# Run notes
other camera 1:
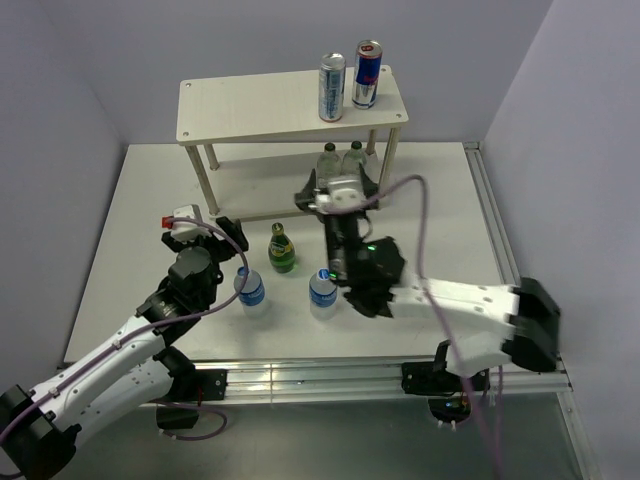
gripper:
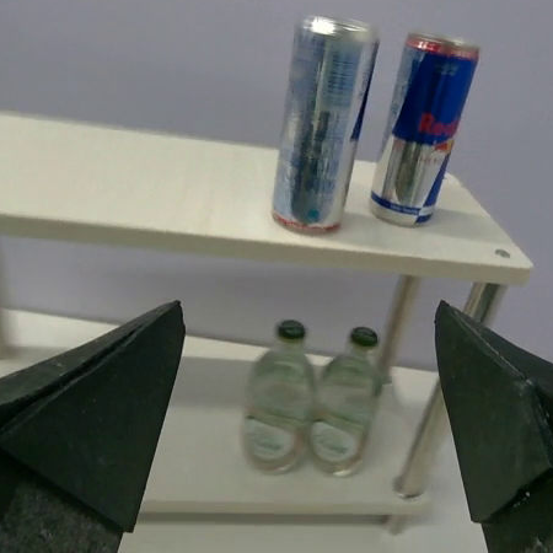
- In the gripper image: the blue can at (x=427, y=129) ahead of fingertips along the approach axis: 21.0cm.
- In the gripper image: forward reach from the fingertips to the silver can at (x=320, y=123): 17.7cm.
